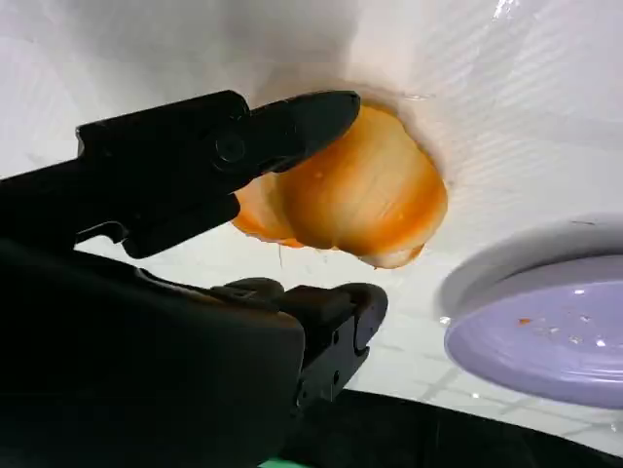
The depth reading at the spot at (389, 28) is 4.7 inches.
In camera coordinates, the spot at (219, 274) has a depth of 12.2 inches.
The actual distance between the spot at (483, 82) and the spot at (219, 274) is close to 9.5 inches.
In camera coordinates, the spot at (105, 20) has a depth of 5.7 inches.
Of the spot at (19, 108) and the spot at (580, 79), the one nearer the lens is the spot at (580, 79).
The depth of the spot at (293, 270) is 10.7 inches.
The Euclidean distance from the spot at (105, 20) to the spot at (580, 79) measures 6.6 inches.
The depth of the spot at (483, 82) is 5.0 inches.
